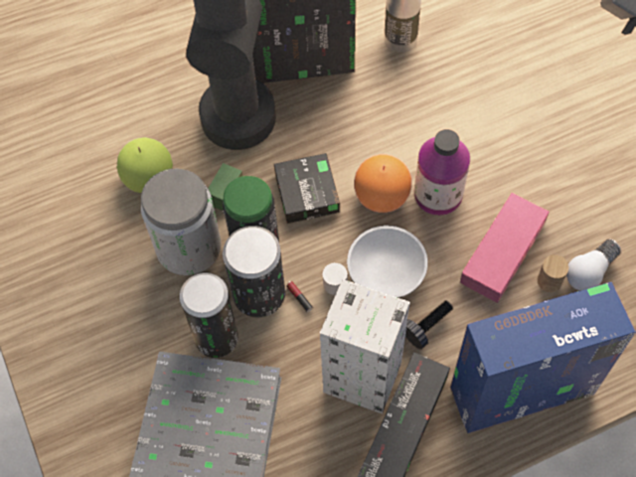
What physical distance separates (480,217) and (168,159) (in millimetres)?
406

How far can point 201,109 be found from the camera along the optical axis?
135.9cm

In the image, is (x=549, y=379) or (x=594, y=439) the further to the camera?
(x=594, y=439)

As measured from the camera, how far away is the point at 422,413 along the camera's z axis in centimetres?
115.8

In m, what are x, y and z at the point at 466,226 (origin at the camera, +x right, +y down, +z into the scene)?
(0.190, -0.016, 1.309)

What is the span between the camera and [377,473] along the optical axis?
1128 millimetres

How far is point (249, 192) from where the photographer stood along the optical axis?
3.929 feet

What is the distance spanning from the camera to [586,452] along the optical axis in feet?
6.716

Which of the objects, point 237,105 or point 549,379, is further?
point 237,105

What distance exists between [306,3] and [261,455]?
556 mm

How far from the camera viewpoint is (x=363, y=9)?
1475 mm

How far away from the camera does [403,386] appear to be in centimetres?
117.4

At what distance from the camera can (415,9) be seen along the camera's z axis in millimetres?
1365

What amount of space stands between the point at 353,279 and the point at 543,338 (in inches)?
11.42

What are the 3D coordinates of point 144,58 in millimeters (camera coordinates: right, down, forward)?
(-244, -254, 1444)

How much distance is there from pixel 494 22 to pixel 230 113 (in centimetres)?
41.4

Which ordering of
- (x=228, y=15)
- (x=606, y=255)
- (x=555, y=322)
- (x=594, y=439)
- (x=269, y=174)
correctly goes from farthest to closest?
1. (x=594, y=439)
2. (x=269, y=174)
3. (x=606, y=255)
4. (x=228, y=15)
5. (x=555, y=322)
